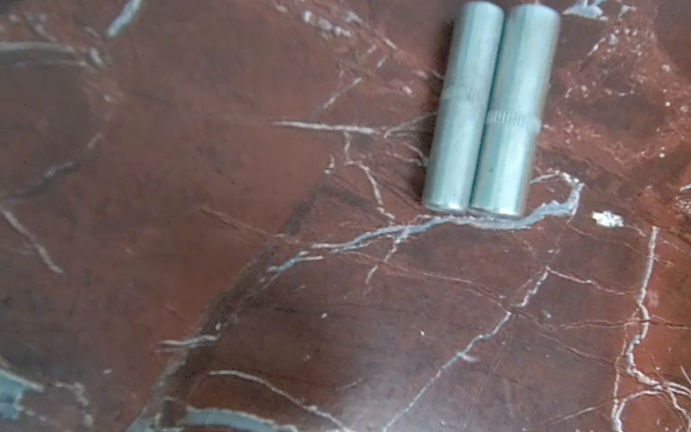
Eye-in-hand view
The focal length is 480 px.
**Question:** I want to know how far the spot at 47,220 is from the camera. Reply in plain English.
**Answer:** In this image, the depth of the spot at 47,220 is roughly 10.5cm.

**Question:** I want to know how far the spot at 417,221 is from the camera. Reply in plain English.
**Answer:** In this image, the depth of the spot at 417,221 is roughly 12.7cm.

**Question:** I want to know how far the spot at 210,11 is from the camera. Reply in plain English.
**Answer:** In this image, the depth of the spot at 210,11 is roughly 11.4cm.

**Question:** I want to know how far the spot at 292,233 is from the camera. Reply in plain English.
**Answer:** In this image, the depth of the spot at 292,233 is roughly 11.8cm.

**Question:** I want to know how far the spot at 61,185 is from the camera. Reply in plain English.
**Answer:** In this image, the depth of the spot at 61,185 is roughly 10.6cm.

